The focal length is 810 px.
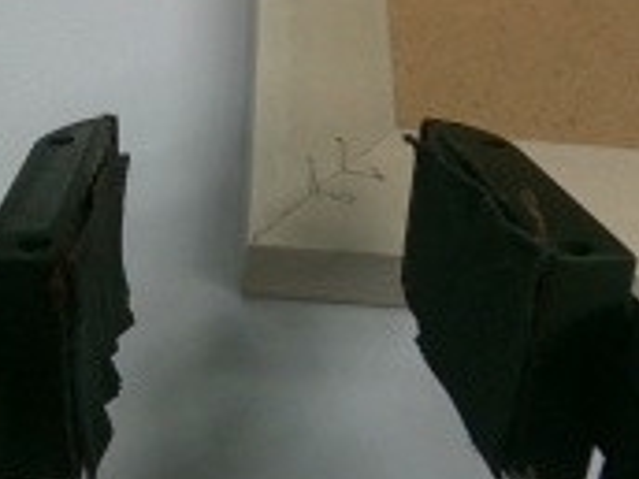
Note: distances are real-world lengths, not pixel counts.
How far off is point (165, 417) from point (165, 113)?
56mm

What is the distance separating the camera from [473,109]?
15.5cm

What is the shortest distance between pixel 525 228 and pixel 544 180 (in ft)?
0.035

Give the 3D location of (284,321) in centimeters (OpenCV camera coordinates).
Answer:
(-0.6, 1.3, 13.3)

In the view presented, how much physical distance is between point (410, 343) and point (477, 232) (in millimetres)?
52

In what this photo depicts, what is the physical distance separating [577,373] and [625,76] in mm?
105

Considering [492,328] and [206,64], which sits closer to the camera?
[492,328]

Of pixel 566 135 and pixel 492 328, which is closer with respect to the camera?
pixel 492 328

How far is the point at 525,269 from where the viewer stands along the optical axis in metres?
0.079

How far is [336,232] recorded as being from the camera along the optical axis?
0.407ft

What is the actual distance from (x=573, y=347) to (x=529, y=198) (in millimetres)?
15

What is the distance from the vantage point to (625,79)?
16.7cm

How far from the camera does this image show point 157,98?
0.487 feet

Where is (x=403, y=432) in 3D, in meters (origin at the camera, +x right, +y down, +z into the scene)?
(0.012, 0.029, 0.129)

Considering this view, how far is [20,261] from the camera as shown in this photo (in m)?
0.070

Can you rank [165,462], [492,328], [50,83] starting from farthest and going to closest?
[50,83] → [165,462] → [492,328]

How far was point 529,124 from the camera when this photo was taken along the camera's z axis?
0.507 feet

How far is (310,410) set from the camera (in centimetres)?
12.8

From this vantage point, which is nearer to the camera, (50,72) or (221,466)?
(221,466)

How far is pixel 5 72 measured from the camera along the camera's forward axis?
5.72 inches

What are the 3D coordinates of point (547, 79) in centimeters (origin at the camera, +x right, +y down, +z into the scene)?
(4.4, -3.1, 16.3)

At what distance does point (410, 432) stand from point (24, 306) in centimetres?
7.4

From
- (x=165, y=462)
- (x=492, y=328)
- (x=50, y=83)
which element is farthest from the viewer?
(x=50, y=83)
